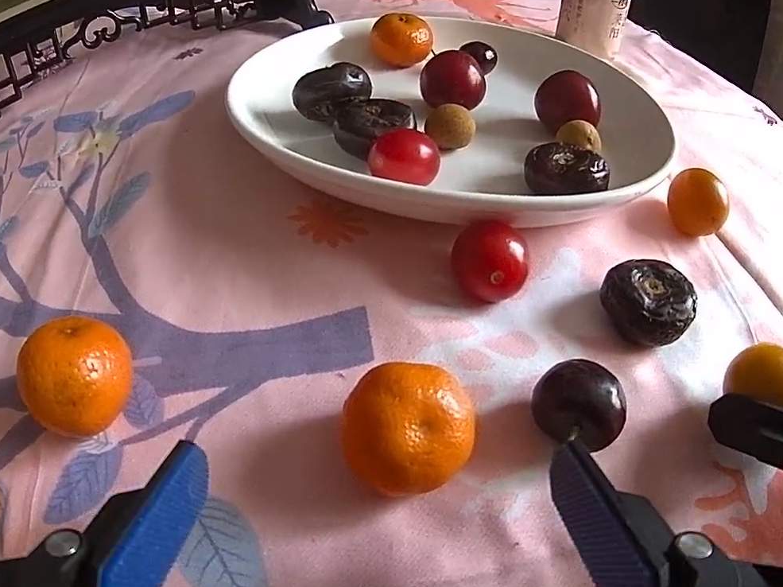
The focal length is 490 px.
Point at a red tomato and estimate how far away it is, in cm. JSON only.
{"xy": [490, 260], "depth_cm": 17.3}
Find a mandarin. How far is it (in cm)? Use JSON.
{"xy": [406, 428], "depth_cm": 12.3}
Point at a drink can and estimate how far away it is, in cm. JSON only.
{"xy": [594, 9], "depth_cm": 34.9}
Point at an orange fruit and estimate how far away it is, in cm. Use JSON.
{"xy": [766, 376], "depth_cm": 12.6}
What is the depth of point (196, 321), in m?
0.177
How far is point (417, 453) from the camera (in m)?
0.121
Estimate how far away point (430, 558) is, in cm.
12.6
